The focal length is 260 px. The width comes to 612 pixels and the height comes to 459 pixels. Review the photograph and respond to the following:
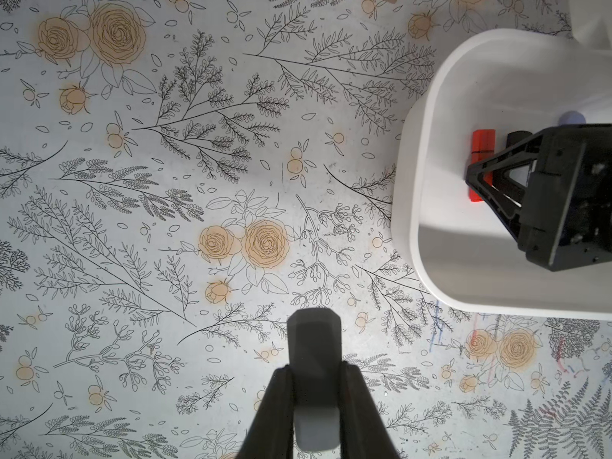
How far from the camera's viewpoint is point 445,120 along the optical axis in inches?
8.43

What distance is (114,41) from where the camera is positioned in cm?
19.0

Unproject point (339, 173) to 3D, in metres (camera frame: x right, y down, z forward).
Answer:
(0.028, -0.044, 0.216)

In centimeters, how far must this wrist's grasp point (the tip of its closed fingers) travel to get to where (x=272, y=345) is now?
14.5

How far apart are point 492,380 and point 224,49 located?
36.9 centimetres

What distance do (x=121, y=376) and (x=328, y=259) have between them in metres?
0.200

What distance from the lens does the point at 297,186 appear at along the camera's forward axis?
214 mm

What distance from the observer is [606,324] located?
0.839 ft

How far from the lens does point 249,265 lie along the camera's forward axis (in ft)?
0.719

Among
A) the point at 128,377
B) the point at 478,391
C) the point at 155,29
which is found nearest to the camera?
the point at 155,29

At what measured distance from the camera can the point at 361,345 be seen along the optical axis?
0.237 metres

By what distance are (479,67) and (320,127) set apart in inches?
4.61

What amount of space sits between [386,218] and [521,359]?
0.197m

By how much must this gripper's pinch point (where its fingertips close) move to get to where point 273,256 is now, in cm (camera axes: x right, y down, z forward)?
(-2.9, -2.8, 12.4)

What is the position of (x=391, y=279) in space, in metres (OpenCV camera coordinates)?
(0.077, 0.042, 0.231)

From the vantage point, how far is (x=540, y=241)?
0.452 ft

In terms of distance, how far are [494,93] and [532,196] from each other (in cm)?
11.3

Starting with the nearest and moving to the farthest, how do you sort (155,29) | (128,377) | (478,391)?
(155,29) < (128,377) < (478,391)

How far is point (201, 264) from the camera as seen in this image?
0.707 feet

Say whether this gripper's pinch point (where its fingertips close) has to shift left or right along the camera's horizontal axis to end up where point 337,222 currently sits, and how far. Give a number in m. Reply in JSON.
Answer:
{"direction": "right", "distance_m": 0.026}

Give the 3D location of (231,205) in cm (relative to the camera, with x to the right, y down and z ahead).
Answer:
(-6.1, -1.8, 21.2)

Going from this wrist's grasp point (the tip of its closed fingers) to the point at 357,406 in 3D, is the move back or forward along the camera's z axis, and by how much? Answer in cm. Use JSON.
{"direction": "back", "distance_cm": 2.5}

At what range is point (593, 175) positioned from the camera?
0.117m

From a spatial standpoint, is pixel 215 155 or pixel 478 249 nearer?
pixel 215 155

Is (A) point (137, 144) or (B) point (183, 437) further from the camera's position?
(B) point (183, 437)

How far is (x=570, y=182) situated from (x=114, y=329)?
0.316 metres

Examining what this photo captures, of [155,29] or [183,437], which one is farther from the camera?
[183,437]
